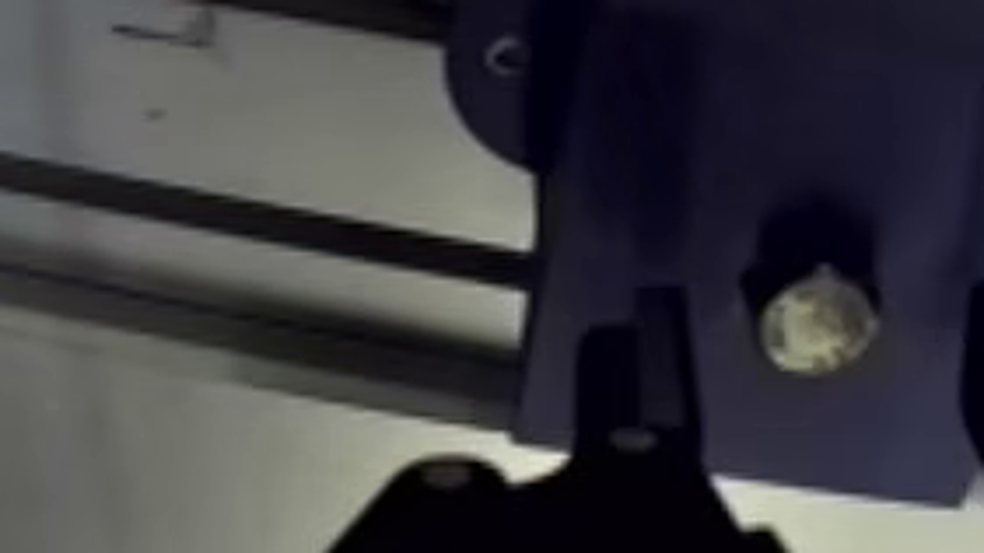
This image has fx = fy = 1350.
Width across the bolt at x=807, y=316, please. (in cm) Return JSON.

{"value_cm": 1.6}

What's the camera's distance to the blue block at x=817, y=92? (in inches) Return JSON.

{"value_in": 6.8}

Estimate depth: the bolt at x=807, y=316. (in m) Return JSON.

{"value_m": 0.179}

